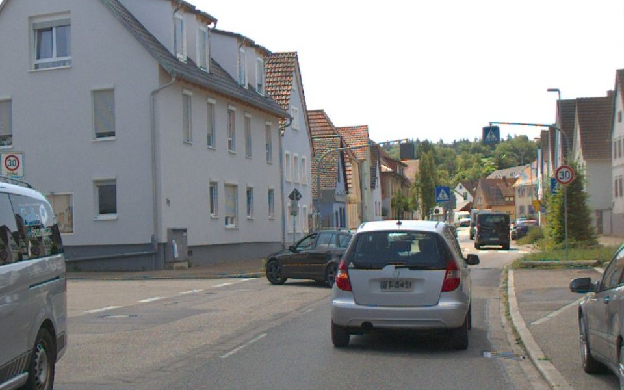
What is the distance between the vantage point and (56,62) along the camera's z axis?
3757 centimetres

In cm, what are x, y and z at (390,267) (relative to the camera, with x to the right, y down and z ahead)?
(98, 86, 1318)

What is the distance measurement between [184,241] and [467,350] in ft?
79.7

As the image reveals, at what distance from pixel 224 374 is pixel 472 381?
8.42 ft

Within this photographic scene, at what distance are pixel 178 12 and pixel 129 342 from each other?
25.7 meters

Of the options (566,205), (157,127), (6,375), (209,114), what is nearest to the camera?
(6,375)

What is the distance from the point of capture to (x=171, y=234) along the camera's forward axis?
35819mm

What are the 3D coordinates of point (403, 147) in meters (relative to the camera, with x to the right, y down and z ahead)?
(5.12, -2.54, 59.64)

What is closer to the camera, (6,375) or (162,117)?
(6,375)

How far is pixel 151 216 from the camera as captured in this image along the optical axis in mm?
35715

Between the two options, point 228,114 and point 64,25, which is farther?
point 228,114

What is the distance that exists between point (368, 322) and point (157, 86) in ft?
78.4

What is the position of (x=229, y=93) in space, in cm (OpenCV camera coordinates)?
(-324, -380, 4125)

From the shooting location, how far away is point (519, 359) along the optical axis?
43.5 feet

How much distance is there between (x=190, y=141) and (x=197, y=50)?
12.7 ft

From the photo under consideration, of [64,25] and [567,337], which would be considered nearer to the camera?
[567,337]

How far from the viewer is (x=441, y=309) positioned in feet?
42.6

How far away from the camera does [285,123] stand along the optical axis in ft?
172

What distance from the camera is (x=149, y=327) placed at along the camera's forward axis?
16.0 m

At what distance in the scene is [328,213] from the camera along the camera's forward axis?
65.9m

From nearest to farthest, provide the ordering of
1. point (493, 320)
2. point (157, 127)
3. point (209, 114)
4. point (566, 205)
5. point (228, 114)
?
point (493, 320) < point (157, 127) < point (209, 114) < point (228, 114) < point (566, 205)

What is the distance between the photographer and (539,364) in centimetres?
1203

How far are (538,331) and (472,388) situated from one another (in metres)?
5.23
